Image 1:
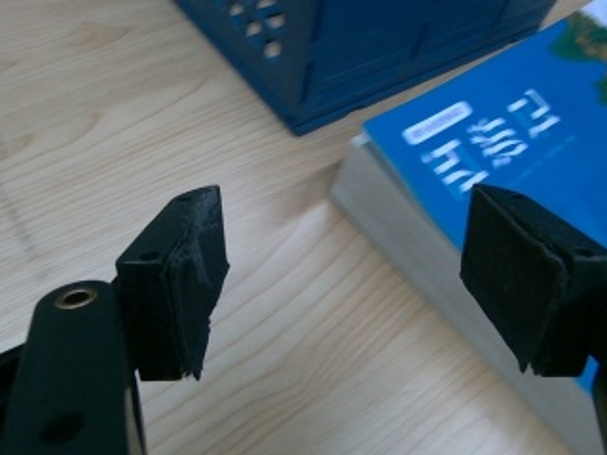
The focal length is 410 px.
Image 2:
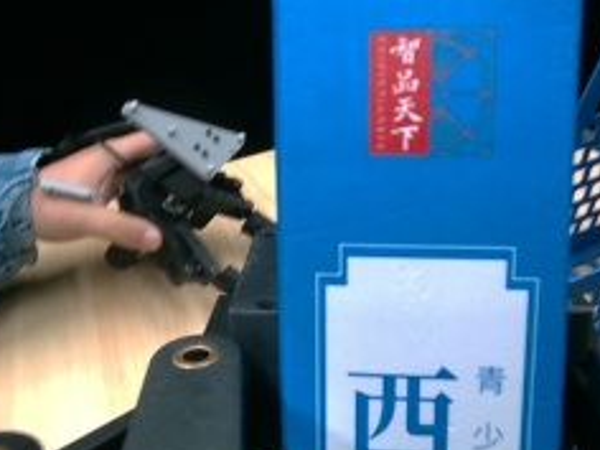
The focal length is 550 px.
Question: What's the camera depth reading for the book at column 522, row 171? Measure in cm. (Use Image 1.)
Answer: 19.2

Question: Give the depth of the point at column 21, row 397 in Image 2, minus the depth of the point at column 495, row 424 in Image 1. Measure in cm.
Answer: 22.5

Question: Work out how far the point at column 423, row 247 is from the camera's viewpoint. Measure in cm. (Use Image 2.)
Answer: 6.5

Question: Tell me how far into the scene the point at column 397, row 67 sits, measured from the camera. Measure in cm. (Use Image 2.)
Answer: 6.3

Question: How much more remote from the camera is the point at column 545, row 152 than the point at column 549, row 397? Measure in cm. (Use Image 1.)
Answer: 3.9

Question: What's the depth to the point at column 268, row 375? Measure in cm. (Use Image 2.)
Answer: 7.9

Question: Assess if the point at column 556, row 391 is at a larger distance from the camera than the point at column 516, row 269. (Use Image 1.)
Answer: Yes.

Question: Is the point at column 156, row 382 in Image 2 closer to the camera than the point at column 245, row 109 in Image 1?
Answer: Yes.

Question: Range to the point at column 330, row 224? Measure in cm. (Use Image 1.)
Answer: 21.2

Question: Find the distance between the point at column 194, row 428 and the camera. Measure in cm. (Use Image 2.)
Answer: 6.1

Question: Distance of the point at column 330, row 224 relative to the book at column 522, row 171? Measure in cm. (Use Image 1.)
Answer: 9.6

